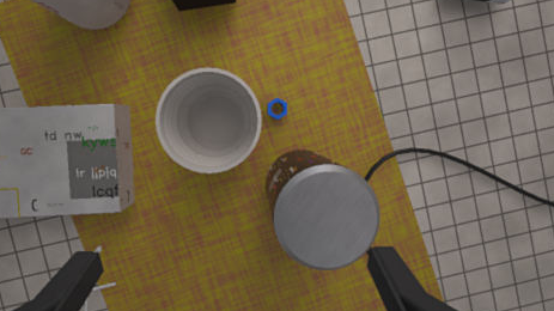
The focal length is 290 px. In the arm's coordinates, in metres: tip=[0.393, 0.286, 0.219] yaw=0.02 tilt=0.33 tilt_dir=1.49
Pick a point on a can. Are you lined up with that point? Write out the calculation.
Can: at (321, 209)
Where the gripper would land: (243, 172)
Offset right in the image ≈ 0.054 m
Offset up in the image ≈ -0.007 m
Image right, in the arm's axes = (cos(yaw), sin(yaw)) = (cos(0.02), sin(0.02)) = (1.000, 0.020)
Image up, in the arm's axes = (-sin(yaw), cos(yaw)) = (-0.020, 1.000)
Move = offset right × image right + offset up × image up = 0.054 × (1.000, 0.020) + (-0.007) × (-0.020, 1.000) = (0.054, -0.006) m
Target = tip + move = (0.393, 0.286) + (0.054, -0.006) = (0.447, 0.280) m
Length of the move = √(0.054² + (-0.006)²) = 0.054 m
Lined up (within 0.02 m)? 0.054 ≥ 0.02, so no
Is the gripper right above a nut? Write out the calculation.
Nut: at (284, 108)
Where the gripper would land: (243, 172)
Offset right in the image ≈ 0.042 m
Offset up in the image ≈ 0.065 m
Image right, in the arm's axes = (cos(yaw), sin(yaw)) = (cos(0.02), sin(0.02)) = (1.000, 0.020)
Image up, in the arm's axes = (-sin(yaw), cos(yaw)) = (-0.020, 1.000)
Move = offset right × image right + offset up × image up = 0.042 × (1.000, 0.020) + 0.065 × (-0.020, 1.000) = (0.041, 0.066) m
Target = tip + move = (0.393, 0.286) + (0.041, 0.066) = (0.434, 0.352) m
Length of the move = √(0.041² + 0.066²) = 0.078 m
Lined up (within 0.02 m)? 0.078 ≥ 0.02, so no
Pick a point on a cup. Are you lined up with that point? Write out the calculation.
Cup: at (208, 120)
Where the gripper would land: (243, 172)
Offset right in the image ≈ -0.035 m
Offset up in the image ≈ 0.055 m
Image right, in the arm's axes = (cos(yaw), sin(yaw)) = (cos(0.02), sin(0.02)) = (1.000, 0.020)
Image up, in the arm's axes = (-sin(yaw), cos(yaw)) = (-0.020, 1.000)
Move = offset right × image right + offset up × image up = -0.035 × (1.000, 0.020) + 0.055 × (-0.020, 1.000) = (-0.036, 0.054) m
Target = tip + move = (0.393, 0.286) + (-0.036, 0.054) = (0.357, 0.340) m
Length of the move = √((-0.036)² + 0.054²) = 0.065 m
Lined up (within 0.02 m)? 0.065 ≥ 0.02, so no
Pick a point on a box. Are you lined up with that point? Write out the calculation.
Box: at (18, 162)
Where the gripper would land: (243, 172)
Offset right in the image ≈ -0.200 m
Offset up in the image ≈ 0.021 m
Image right, in the arm's axes = (cos(yaw), sin(yaw)) = (cos(0.02), sin(0.02)) = (1.000, 0.020)
Image up, in the arm's axes = (-sin(yaw), cos(yaw)) = (-0.020, 1.000)
Move = offset right × image right + offset up × image up = -0.200 × (1.000, 0.020) + 0.021 × (-0.020, 1.000) = (-0.200, 0.017) m
Target = tip + move = (0.393, 0.286) + (-0.200, 0.017) = (0.193, 0.303) m
Length of the move = √((-0.200)² + 0.017²) = 0.201 m
Lined up (within 0.02 m)? 0.201 ≥ 0.02, so no
